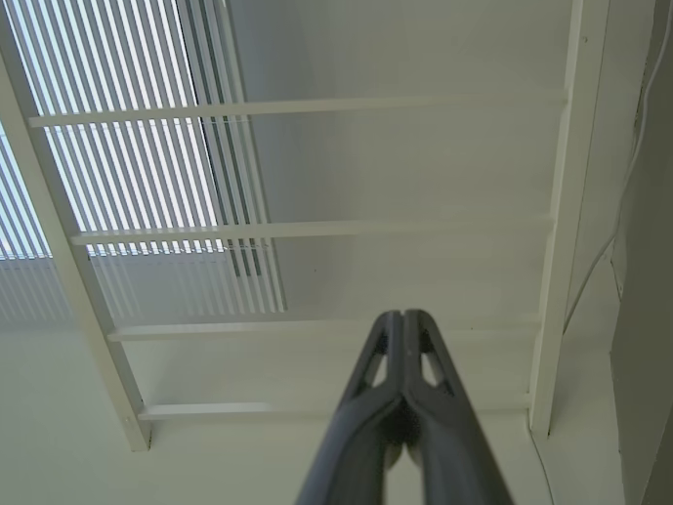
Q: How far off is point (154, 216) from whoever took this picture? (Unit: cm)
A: 95.3 centimetres
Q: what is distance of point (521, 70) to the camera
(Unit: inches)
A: 34.6 inches
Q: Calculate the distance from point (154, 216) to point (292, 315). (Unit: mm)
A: 369 millimetres
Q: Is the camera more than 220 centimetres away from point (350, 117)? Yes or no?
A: No
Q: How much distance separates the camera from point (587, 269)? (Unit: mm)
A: 995 millimetres
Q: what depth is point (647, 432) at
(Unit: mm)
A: 780 millimetres
